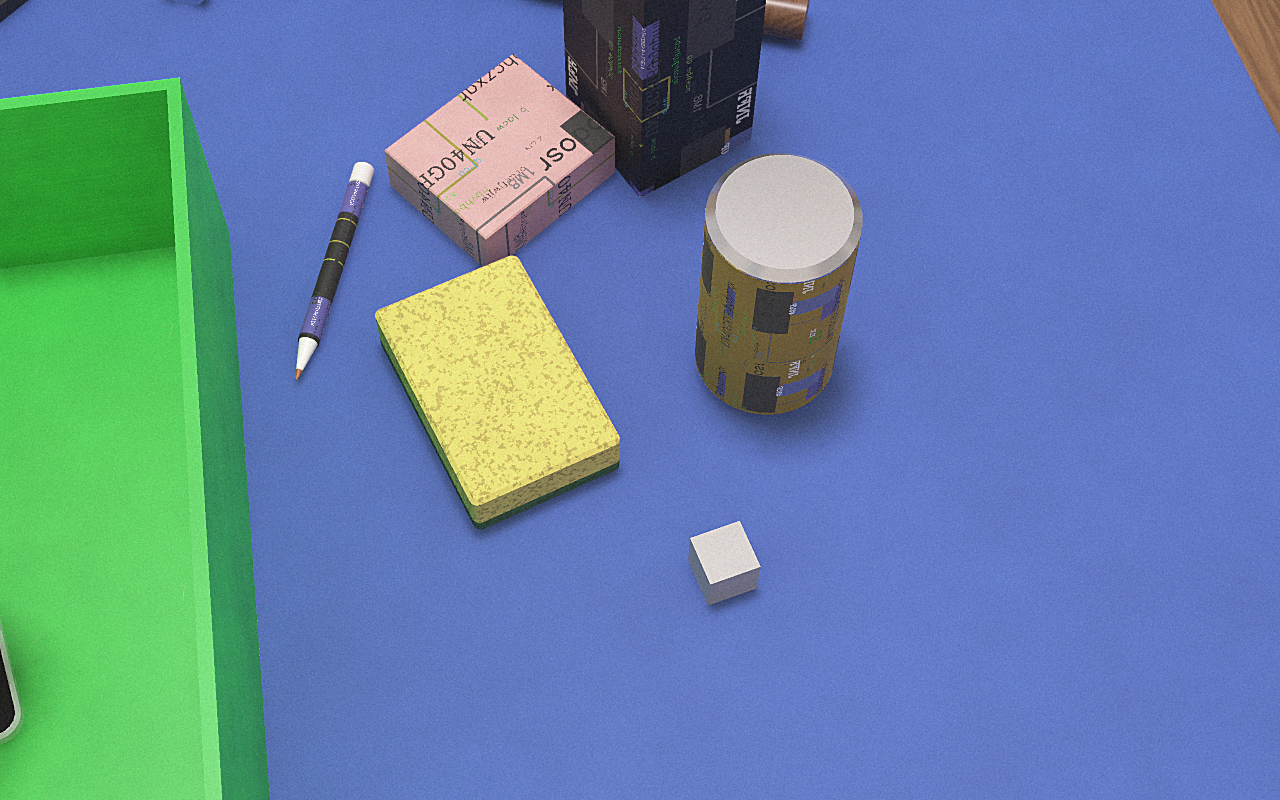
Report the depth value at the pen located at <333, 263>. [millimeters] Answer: 890
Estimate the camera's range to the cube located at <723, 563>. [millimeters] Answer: 802
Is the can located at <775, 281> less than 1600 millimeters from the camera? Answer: yes
